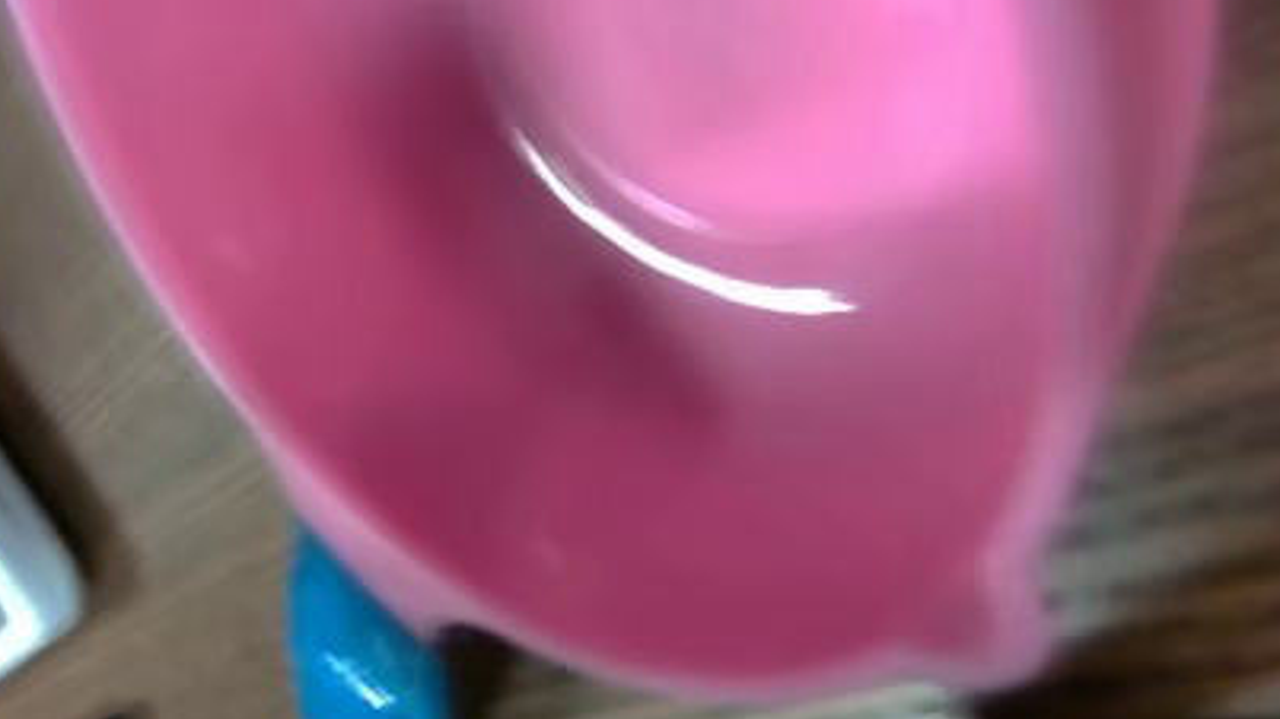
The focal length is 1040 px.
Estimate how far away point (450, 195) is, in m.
0.093
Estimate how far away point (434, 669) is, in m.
0.124
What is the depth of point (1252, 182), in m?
0.065
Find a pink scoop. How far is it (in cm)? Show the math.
Pixel: (635, 138)
Edges: (138, 260), (1157, 260)
Apparent size = 1157 - 138 = 1019 px
Physical size ≈ 7.8 cm
Depth = focal length * physical size / apparent size = 1040 * 7.8 / 1019 = 8.0 cm
